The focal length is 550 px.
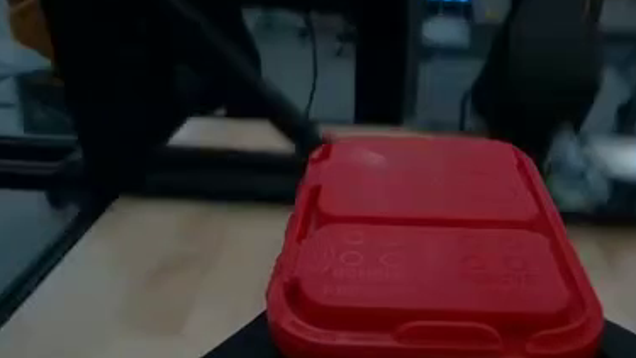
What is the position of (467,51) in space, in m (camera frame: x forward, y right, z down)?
(2.293, 0.623, -0.526)

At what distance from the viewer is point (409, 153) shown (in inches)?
4.02

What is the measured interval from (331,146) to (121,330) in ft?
1.02

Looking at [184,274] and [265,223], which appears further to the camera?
[265,223]

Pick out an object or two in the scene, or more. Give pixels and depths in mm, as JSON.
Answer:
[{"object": "red lid", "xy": [433, 253], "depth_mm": 77}]

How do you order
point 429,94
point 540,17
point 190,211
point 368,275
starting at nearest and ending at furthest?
point 368,275, point 540,17, point 190,211, point 429,94

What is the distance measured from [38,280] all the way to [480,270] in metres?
0.41

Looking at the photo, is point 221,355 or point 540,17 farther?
point 540,17

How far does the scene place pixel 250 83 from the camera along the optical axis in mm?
452

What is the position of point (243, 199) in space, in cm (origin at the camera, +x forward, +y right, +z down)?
(50.6, -6.6, 1.9)

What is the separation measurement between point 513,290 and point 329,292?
0.94 inches

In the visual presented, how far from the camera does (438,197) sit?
0.290 ft

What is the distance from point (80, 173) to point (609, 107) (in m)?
2.75

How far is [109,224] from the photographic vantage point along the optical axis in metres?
0.48

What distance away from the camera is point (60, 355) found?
1.143ft

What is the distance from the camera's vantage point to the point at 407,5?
83.6cm

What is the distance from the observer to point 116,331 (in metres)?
0.36

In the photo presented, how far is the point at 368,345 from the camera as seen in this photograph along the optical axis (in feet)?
0.22
